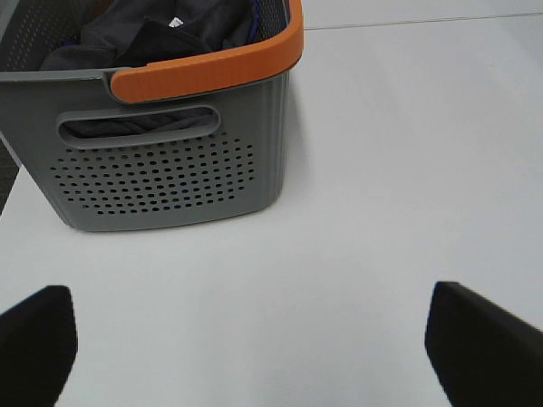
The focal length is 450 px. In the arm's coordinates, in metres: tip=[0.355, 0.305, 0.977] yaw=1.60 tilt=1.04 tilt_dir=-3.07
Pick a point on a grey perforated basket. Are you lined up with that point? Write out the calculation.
Grey perforated basket: pixel (172, 181)
Spot straight below the gripper: below the image
Error right in the image ≈ -0.076 m
Error up in the image ≈ 0.205 m
Image right, in the arm's axes = (cos(yaw), sin(yaw)) = (cos(1.60), sin(1.60)) = (-0.029, 1.000)
Image up, in the arm's axes = (-sin(yaw), cos(yaw)) = (-1.000, -0.029)
Move = error right × image right + error up × image up = -0.076 × (-0.029, 1.000) + 0.205 × (-1.000, -0.029) = (-0.203, -0.082) m
New position = tip + move = (0.355, 0.305) + (-0.203, -0.082) = (0.152, 0.223) m
Length of the move = √((-0.203)² + (-0.082)²) = 0.219 m
Lined up (within 0.02 m)? 0.219 ≥ 0.02, so no
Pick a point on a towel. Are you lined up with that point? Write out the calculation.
Towel: pixel (145, 41)
Spot straight below the gripper: below the image
Error right in the image ≈ -0.122 m
Error up in the image ≈ 0.393 m
Image right, in the arm's axes = (cos(yaw), sin(yaw)) = (cos(1.60), sin(1.60)) = (-0.029, 1.000)
Image up, in the arm's axes = (-sin(yaw), cos(yaw)) = (-1.000, -0.029)
Move = error right × image right + error up × image up = -0.122 × (-0.029, 1.000) + 0.393 × (-1.000, -0.029) = (-0.389, -0.133) m
New position = tip + move = (0.355, 0.305) + (-0.389, -0.133) = (-0.034, 0.172) m
Length of the move = √((-0.389)² + (-0.133)²) = 0.411 m
Lined up (within 0.02 m)? 0.411 ≥ 0.02, so no
